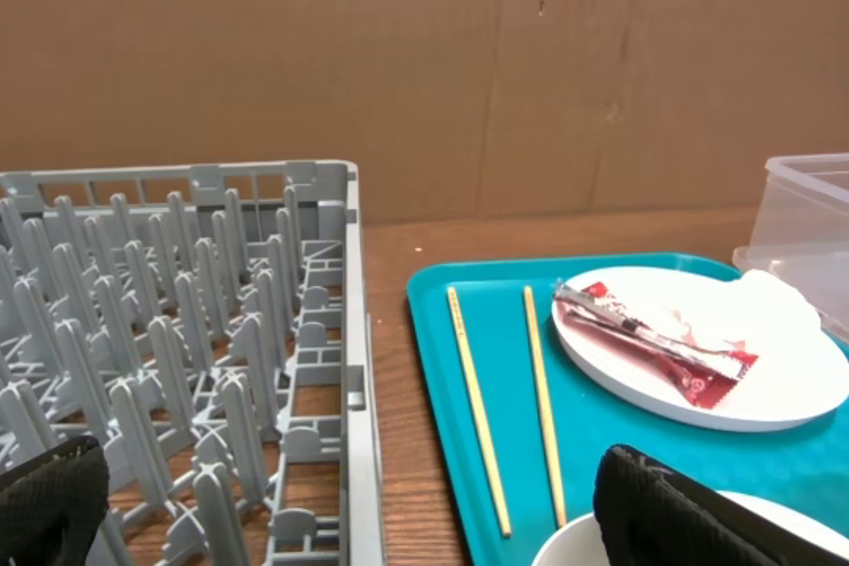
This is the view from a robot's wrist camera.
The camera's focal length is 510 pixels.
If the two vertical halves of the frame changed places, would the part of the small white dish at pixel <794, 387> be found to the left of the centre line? yes
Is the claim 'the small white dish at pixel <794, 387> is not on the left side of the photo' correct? yes
